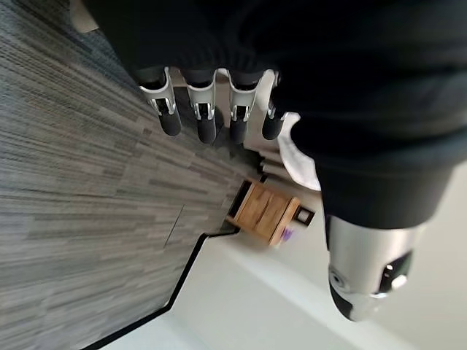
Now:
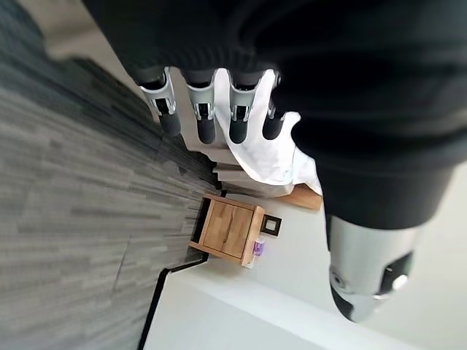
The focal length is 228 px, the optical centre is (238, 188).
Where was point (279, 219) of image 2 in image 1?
[313, 212]
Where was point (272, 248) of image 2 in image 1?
[300, 236]
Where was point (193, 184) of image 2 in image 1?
[238, 168]
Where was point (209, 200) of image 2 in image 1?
[249, 183]
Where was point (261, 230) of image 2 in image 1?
[293, 218]
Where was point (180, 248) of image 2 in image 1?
[218, 219]
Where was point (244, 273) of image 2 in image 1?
[270, 251]
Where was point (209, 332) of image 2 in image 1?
[232, 292]
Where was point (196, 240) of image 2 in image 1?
[232, 215]
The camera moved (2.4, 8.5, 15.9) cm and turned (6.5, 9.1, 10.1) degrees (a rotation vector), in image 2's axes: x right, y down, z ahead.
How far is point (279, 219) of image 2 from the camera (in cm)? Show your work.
In image 1: (313, 212)
Lens distortion: small
With the camera's turn undone = (313, 212) rotated by (-6.5, -9.1, -10.1) degrees = (281, 227)
Parallax in y = 227 - 219 = 8 px, too small to triangulate
Estimated depth ~ 174.8 cm
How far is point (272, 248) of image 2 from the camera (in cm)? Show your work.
In image 1: (300, 236)
Lens distortion: small
With the camera's turn undone = (300, 236) rotated by (-6.5, -9.1, -10.1) degrees = (273, 253)
Parallax in y = 253 - 248 = 5 px, too small to triangulate
Estimated depth ~ 172.2 cm
